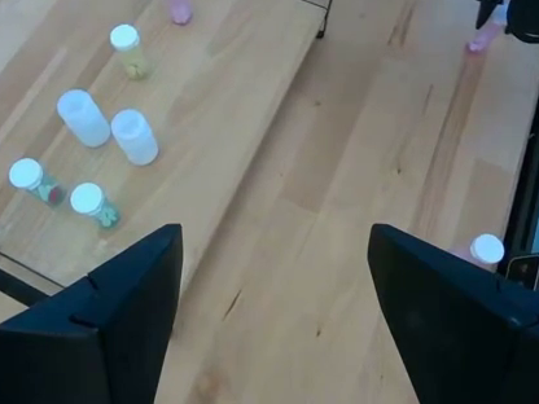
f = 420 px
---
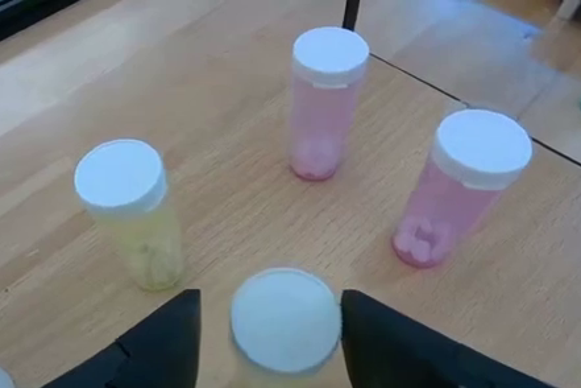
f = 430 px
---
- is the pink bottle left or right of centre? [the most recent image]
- Right
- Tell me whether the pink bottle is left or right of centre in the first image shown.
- Right
